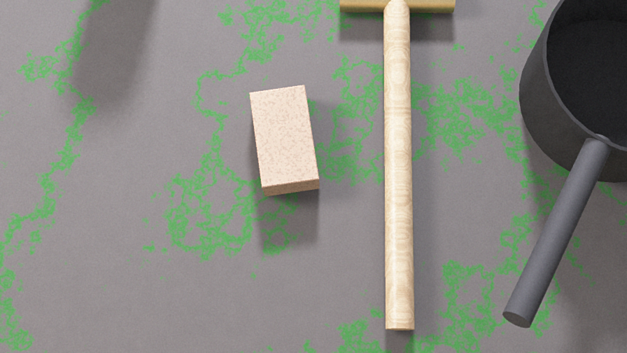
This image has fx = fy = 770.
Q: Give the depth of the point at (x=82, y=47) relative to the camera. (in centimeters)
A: Roughly 75.7cm.
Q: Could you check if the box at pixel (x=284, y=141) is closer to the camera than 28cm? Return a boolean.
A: False
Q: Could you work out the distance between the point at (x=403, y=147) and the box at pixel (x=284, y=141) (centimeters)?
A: Roughly 10.7cm.
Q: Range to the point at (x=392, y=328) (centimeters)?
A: Roughly 65.8cm.
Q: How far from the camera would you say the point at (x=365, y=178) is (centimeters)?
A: Roughly 71.7cm.
